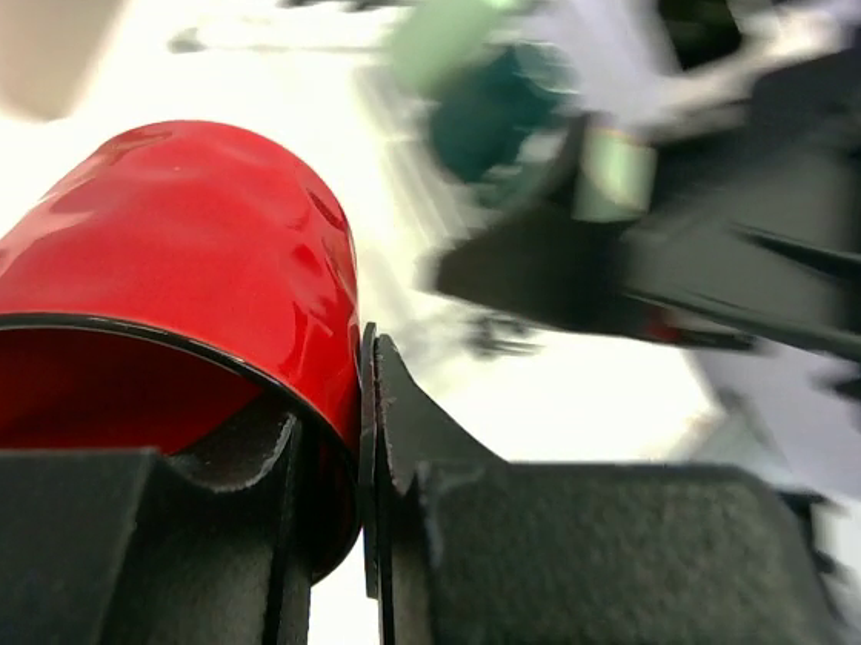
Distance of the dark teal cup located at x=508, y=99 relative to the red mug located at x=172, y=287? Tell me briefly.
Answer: Around 40.6 centimetres.
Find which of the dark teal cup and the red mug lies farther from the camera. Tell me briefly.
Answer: The dark teal cup is the farther one.
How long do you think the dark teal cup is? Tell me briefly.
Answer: Roughly 12.1 centimetres at its longest.
